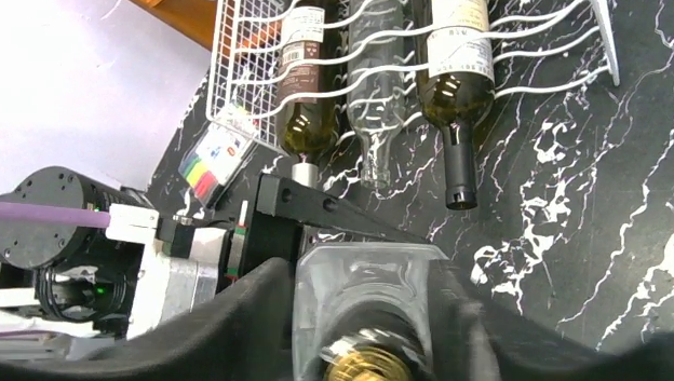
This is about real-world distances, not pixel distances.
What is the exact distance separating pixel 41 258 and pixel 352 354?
21.3 centimetres

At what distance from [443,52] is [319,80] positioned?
16.1 cm

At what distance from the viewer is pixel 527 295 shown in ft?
1.301

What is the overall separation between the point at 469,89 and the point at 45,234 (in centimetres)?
33.6

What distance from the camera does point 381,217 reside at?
0.513m

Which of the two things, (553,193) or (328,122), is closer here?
(553,193)

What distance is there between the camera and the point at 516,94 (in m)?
0.457

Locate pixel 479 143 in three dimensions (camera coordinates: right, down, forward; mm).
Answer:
(145, -48, 467)

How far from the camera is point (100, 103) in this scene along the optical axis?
754 millimetres

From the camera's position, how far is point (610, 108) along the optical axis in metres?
0.397

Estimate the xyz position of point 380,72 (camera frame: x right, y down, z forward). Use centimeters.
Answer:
(4.8, -12.5, 50.2)

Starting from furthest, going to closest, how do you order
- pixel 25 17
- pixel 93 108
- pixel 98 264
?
pixel 93 108
pixel 25 17
pixel 98 264

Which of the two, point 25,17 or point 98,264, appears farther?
point 25,17

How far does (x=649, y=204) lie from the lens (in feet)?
1.173

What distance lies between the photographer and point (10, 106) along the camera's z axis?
0.683 metres

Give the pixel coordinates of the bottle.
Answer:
[361, 273]

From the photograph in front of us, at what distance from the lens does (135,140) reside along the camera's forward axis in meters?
0.812

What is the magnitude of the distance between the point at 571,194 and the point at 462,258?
0.116 meters
